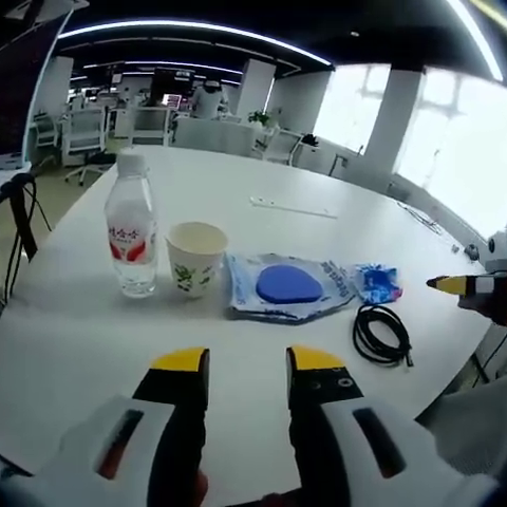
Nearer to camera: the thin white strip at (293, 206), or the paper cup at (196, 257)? paper cup
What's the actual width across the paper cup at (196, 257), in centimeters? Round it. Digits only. 6
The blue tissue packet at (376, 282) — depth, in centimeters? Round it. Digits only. 39
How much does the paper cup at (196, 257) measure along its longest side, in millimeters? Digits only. 91
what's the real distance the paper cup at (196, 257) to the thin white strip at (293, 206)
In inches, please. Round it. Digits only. 19
